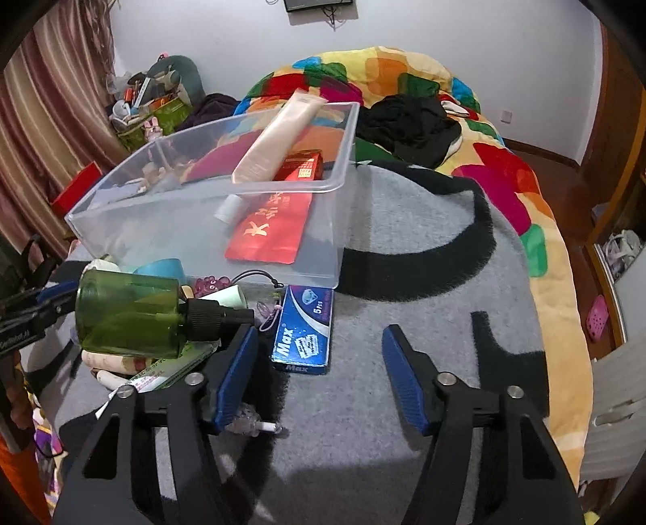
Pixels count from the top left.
### Which is further off, the green bottle at [129, 315] or the colourful quilt at [505, 170]? Reply in plain English.
the colourful quilt

### How far apart are the blue Max box at [305, 327] and the beige tube at [279, 133] in real space, point to point? Reply in plain English.
I'd say 0.142m.

### Is the blue Max box at [305, 327] further away from the camera than the spot at pixel [180, 177]? Answer yes or no.
No.

### From where the camera stands, is the red packet at [275, 226] or the beige tube at [279, 133] closer? Reply in plain English.
The red packet is closer to the camera.

### So is the spot at pixel [481, 310] further from the camera than 0.16m, would you say? Answer yes or no.
No.

